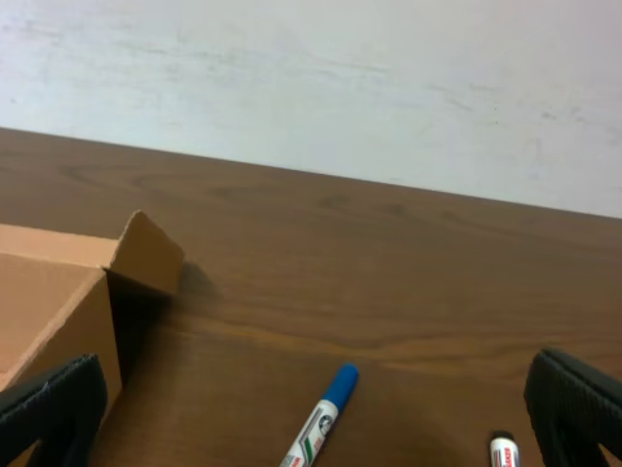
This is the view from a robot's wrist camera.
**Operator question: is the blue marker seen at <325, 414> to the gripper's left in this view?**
no

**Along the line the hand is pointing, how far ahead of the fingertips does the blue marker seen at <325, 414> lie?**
0.121 meters

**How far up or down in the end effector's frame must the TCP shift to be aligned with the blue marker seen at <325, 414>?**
down: 0.143 meters

